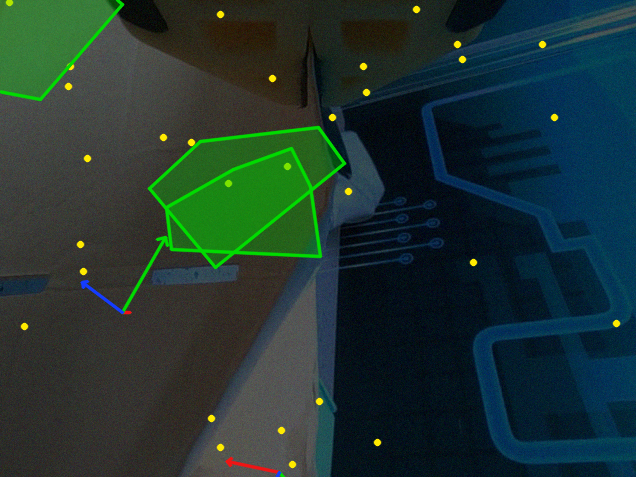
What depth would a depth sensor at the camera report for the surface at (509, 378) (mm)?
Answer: 410 mm.
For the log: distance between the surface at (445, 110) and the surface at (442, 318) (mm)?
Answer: 421 mm.
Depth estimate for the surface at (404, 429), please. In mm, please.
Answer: 404 mm.
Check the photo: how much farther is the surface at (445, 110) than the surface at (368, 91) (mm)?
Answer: 674 mm.
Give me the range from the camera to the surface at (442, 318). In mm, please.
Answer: 475 mm.
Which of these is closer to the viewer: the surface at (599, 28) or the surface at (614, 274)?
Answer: The surface at (614, 274).
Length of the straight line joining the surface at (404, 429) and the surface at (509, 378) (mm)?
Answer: 108 mm.
